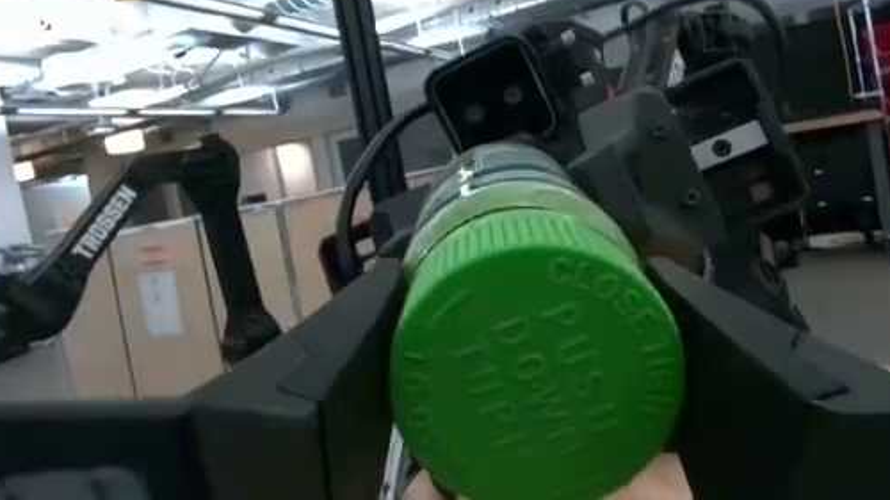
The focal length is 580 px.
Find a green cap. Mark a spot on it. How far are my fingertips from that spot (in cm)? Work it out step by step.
Where the fingertips would meet: at (519, 281), depth ≈ 10.9 cm
Green cap: at (538, 356), depth ≈ 7.9 cm
Forward = object depth - fingertip depth = 7.9 - 10.9 = -3.0 cm
Right of the fingertips ≈ 0.0 cm
Down from the fingertips ≈ 0.5 cm
Distance = sqrt(forward^2 + right^2 + down^2) = sqrt((-3.0)^2 + 0.0^2 + 0.5^2) = 3.0 cm
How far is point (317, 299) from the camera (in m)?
2.261
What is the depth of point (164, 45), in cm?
477.8
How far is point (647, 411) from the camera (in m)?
0.081
